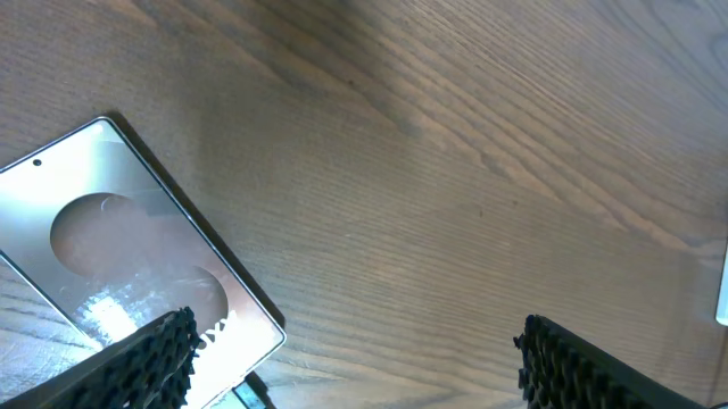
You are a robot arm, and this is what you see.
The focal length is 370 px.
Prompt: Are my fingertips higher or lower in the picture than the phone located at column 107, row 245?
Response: lower

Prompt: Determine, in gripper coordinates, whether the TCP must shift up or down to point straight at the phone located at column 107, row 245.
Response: down

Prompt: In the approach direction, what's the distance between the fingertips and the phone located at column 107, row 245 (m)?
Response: 0.096 meters

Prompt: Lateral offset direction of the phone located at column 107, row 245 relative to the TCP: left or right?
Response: left

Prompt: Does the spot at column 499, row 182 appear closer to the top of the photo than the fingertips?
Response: yes

